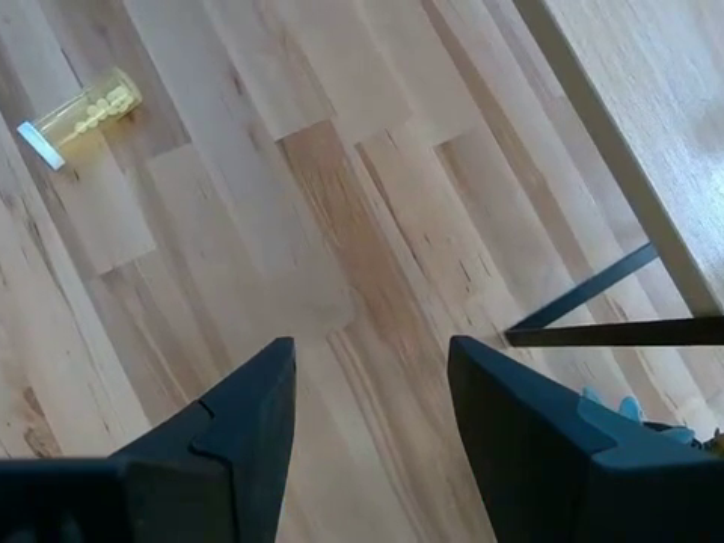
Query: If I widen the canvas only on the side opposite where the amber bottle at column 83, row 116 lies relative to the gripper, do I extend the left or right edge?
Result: Right
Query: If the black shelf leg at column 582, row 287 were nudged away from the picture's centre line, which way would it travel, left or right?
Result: Right
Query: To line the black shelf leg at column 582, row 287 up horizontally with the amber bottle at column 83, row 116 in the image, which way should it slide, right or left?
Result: Left
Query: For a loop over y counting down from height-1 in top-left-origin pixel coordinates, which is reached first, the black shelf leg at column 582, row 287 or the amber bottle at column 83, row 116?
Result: The black shelf leg
